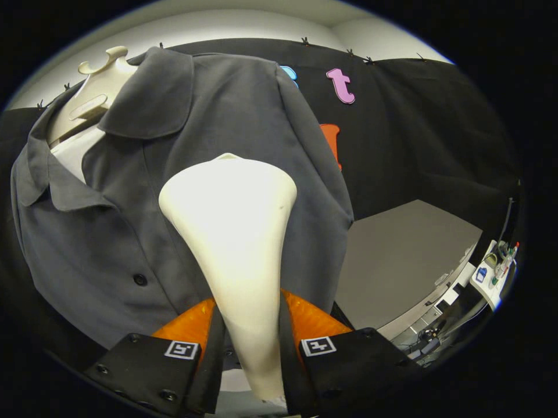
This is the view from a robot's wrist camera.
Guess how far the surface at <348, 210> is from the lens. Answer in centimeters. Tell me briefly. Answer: 18.4 centimeters, roughly.
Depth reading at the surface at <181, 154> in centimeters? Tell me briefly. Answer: That's 13.8 centimeters.
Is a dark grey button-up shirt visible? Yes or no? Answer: yes
